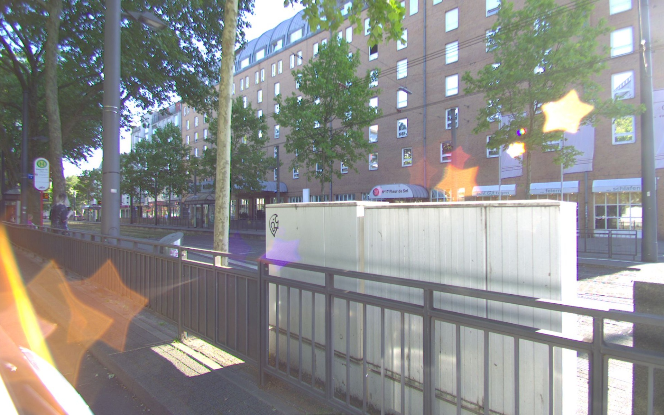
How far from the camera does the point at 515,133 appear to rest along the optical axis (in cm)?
1260

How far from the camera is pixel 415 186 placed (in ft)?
99.5

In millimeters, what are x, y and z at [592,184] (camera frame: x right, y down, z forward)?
(17500, -1421, 22707)

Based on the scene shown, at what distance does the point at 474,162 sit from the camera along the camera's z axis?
2798 cm

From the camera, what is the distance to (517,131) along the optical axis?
12.5 meters

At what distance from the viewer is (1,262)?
390 inches

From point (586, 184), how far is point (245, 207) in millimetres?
40473

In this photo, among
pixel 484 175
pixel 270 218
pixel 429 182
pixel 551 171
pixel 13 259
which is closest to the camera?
pixel 270 218

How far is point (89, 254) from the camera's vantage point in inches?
242

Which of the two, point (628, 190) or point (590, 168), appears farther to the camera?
point (628, 190)

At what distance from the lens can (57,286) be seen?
21.3 ft

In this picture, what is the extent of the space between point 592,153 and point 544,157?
5701 millimetres

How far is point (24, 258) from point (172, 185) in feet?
99.0

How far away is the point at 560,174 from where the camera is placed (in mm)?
23976

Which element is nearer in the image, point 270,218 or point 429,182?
point 270,218

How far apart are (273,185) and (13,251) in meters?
14.7

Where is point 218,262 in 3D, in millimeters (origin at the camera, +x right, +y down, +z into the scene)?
(-3184, 1604, 10168)

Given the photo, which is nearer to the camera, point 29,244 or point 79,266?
point 79,266

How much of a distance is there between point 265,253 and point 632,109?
13.6m

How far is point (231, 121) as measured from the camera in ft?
14.2

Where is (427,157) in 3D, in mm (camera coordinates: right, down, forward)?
(9003, -4233, 30822)

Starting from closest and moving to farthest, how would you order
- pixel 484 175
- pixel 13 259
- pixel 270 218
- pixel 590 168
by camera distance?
pixel 270 218, pixel 13 259, pixel 590 168, pixel 484 175

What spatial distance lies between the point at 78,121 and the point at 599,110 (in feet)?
80.7
